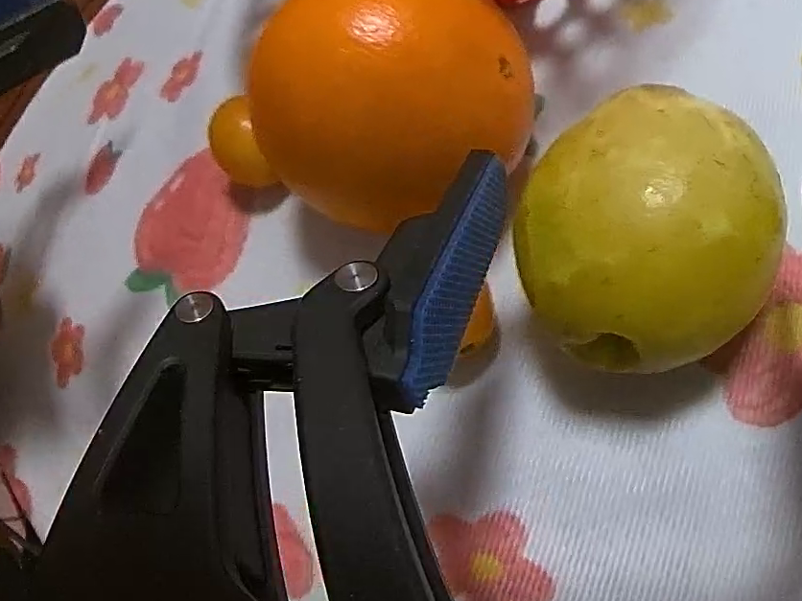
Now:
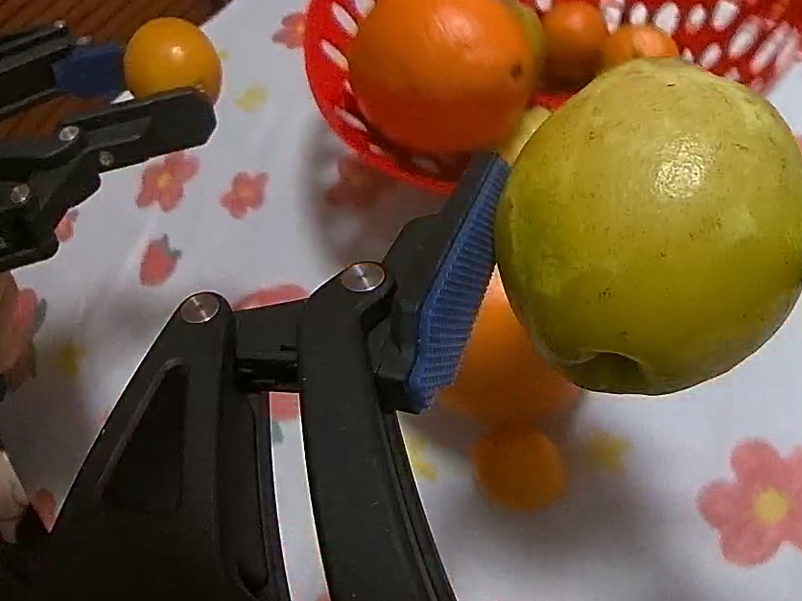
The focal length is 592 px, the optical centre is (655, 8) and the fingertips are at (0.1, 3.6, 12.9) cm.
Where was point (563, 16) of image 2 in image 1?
out of view
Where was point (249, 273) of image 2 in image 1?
[182, 147]
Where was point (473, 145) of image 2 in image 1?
out of view
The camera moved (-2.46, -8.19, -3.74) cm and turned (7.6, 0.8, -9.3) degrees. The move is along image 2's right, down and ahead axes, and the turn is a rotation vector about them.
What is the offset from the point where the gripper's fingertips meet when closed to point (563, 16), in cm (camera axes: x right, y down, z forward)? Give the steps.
Same point in image 1: out of view, so can't triangulate
Estimated depth ≈ 34.1 cm
Right of the camera = (x - centre x) * depth / focal length = (563 - 655) * 34.1 / 592 = -5.3 cm
Down from the camera = (y - centre y) * depth / focal length = (16 - 8) * 34.1 / 592 = 0.5 cm
Offset = (right, down, depth) - fingertips = (-5.3, 0.5, 34.1) - (0.1, 3.6, 12.9) = (-5.4, -3.1, 21.2) cm
Would the fingertips close on that exact spot? no
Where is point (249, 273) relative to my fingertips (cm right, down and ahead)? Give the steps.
Same point in image 1: (182, 147)
Lens distortion: too large to triangulate
Estimated depth ≈ 23.0 cm
Right of the camera ≈ -21.0 cm
Down from the camera ≈ 13.7 cm
Offset = (right, down, depth) - fingertips = (-21.0, 13.7, 23.0) - (0.1, 3.6, 12.9) = (-21.1, 10.1, 10.1) cm
Would the fingertips close on that exact spot? no
